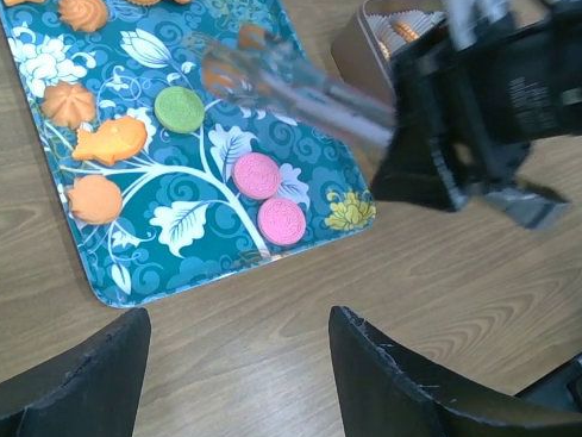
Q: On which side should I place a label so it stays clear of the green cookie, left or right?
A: Right
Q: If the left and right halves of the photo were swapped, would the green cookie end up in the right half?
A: Yes
